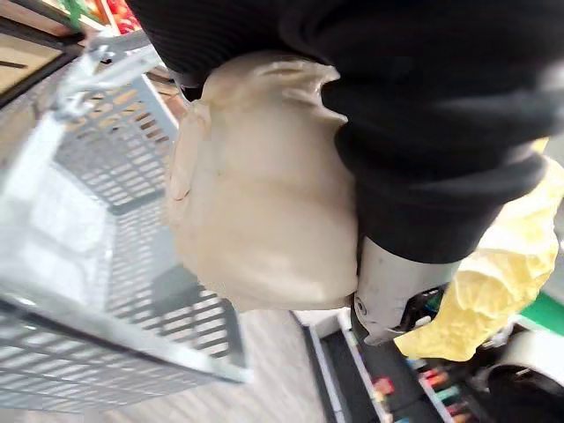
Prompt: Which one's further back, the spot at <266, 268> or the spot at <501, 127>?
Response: spot at <266, 268>

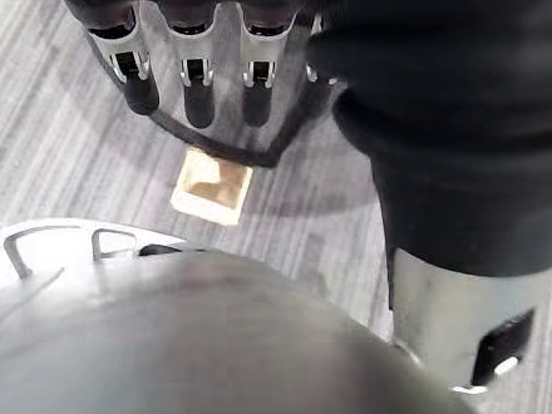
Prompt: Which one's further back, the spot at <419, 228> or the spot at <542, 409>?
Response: spot at <542, 409>

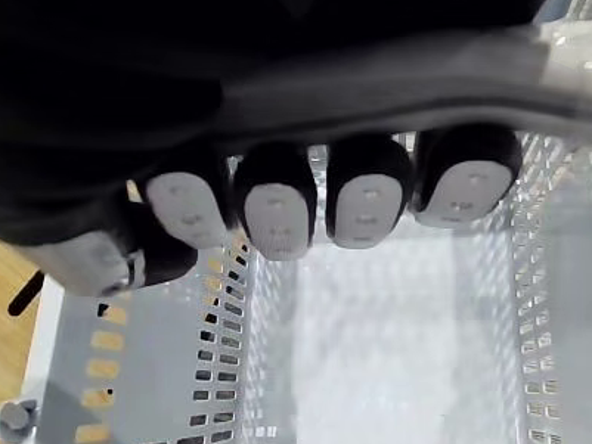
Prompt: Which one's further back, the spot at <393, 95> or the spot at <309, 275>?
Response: spot at <309, 275>

